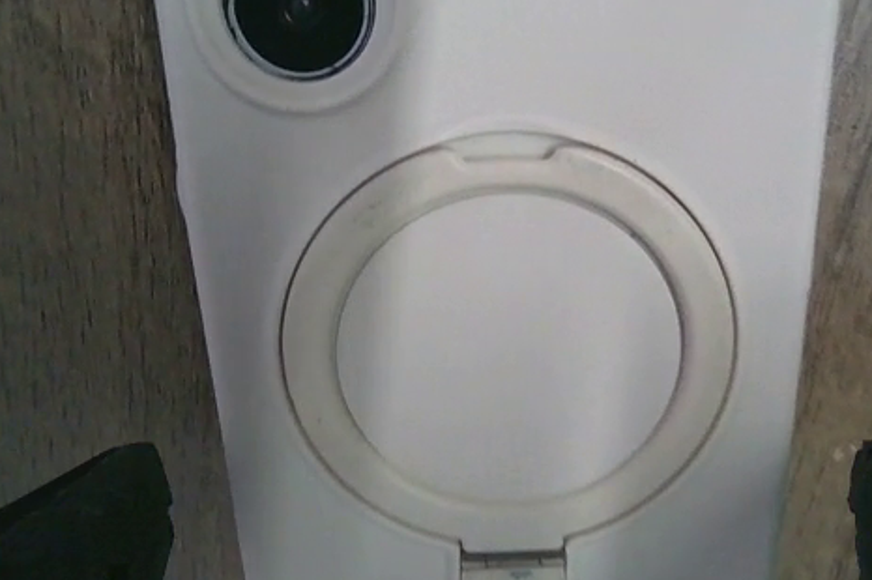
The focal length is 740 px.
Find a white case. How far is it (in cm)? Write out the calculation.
Pixel: (502, 255)
Edges: (186, 217), (814, 217)
Apparent size = 814 - 186 = 628 px
Physical size ≈ 7.5 cm
Depth = focal length × physical size / apparent size = 740 × 7.5 / 628 = 8.8 cm
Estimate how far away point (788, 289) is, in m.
0.09
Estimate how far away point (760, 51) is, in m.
0.08
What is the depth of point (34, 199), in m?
0.10
